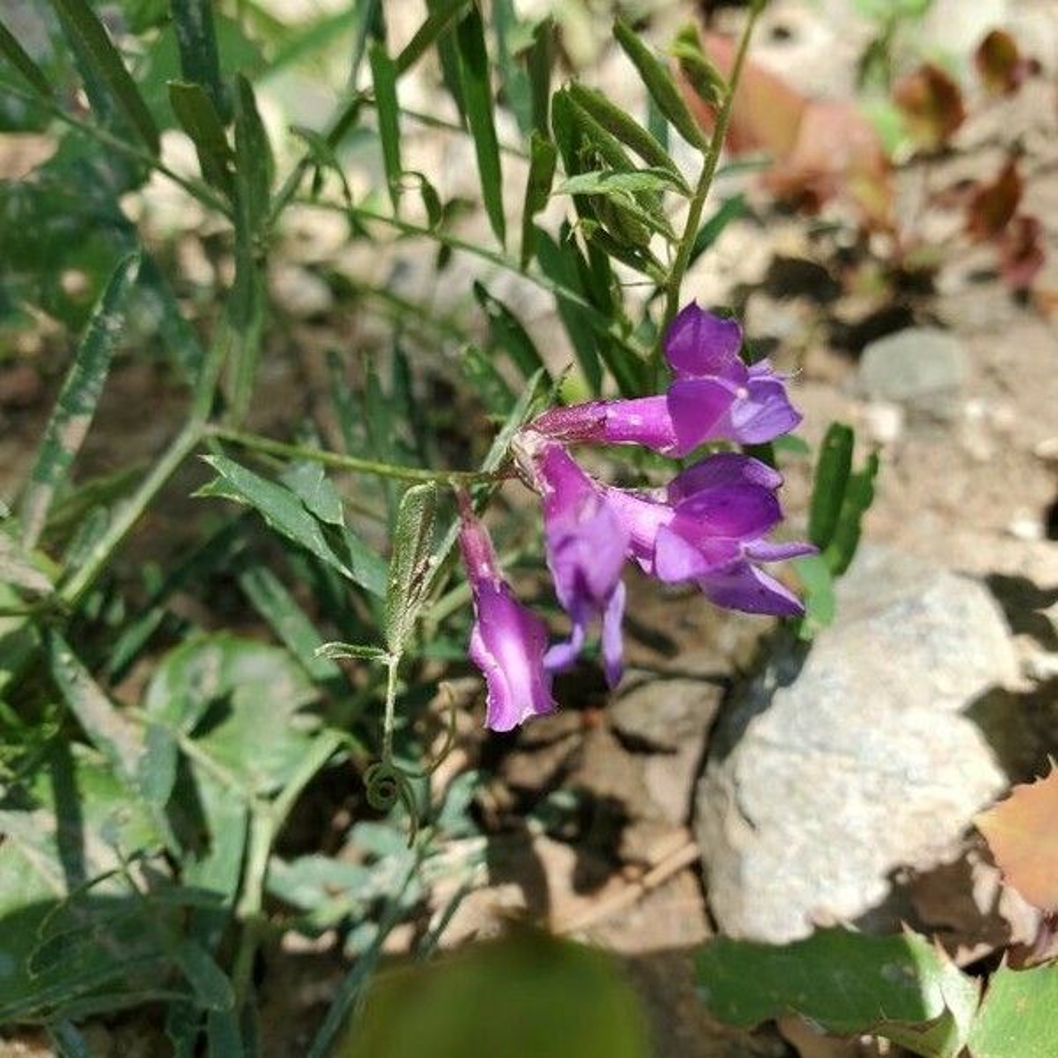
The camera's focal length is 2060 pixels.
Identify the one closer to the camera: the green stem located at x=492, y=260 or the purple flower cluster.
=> The purple flower cluster, I think.
